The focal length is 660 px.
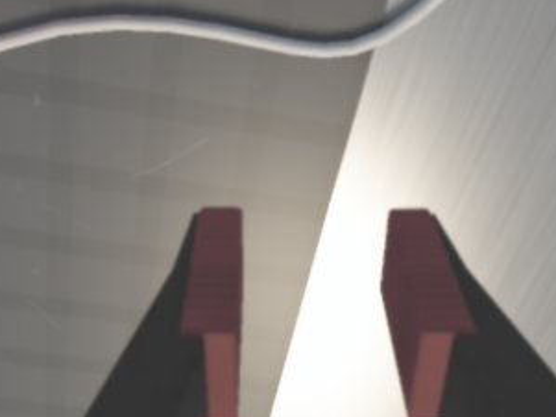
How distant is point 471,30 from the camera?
0.221 meters

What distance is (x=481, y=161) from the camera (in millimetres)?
251

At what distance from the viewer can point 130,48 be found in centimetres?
22.3

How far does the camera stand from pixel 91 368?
0.312 metres

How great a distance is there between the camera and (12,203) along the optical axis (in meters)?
0.260

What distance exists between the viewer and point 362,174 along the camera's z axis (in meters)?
0.254

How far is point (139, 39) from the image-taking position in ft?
0.727
